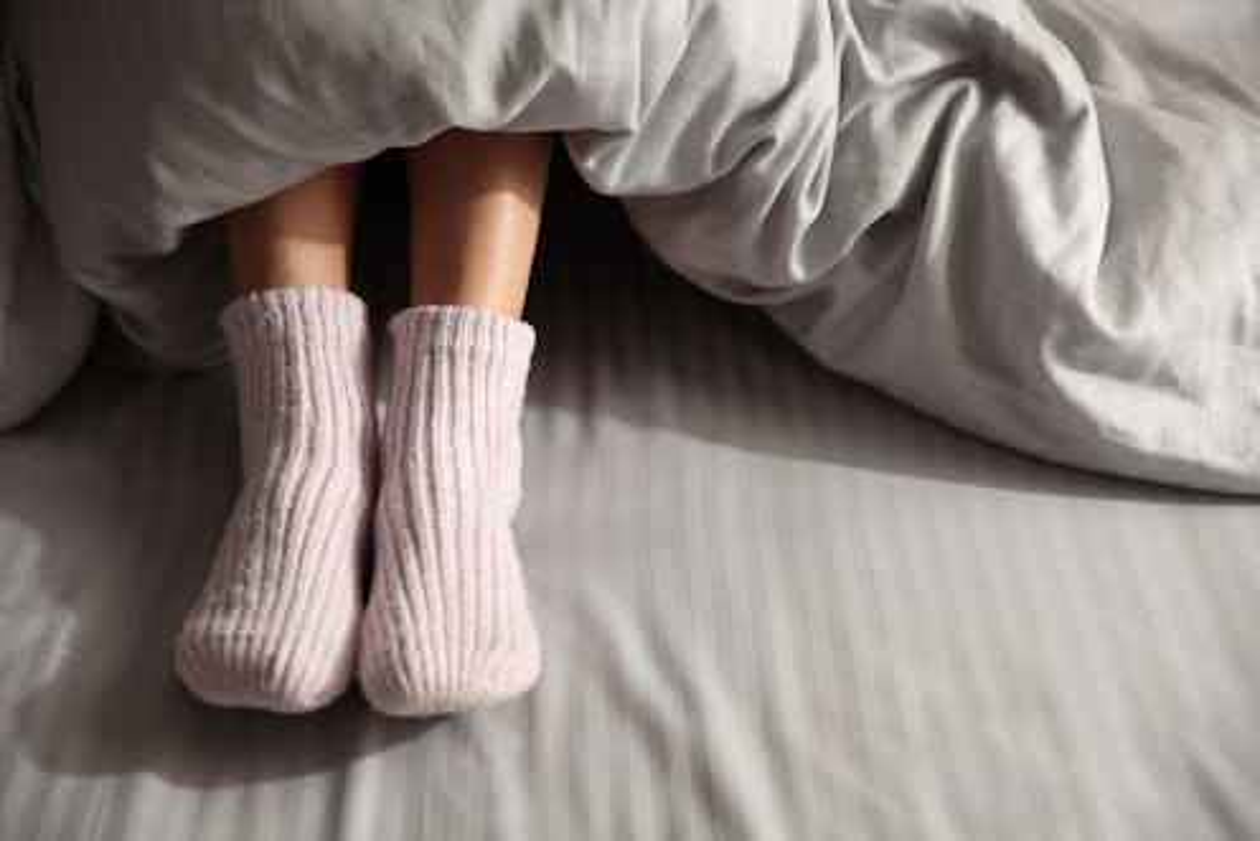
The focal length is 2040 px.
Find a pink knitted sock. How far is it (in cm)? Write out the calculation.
Position in the image: (288, 506)
Edges: (268, 705), (318, 288)
Apparent size = sqrt((318 - 268)^2 + (705 - 288)^2) = 420 px
Physical size: about 23.0 cm
Depth = focal length * physical size / apparent size = 2040 * 23.0 / 420 = 111.7 cm
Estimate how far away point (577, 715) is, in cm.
110.8
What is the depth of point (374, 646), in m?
1.064
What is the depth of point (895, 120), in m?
1.230
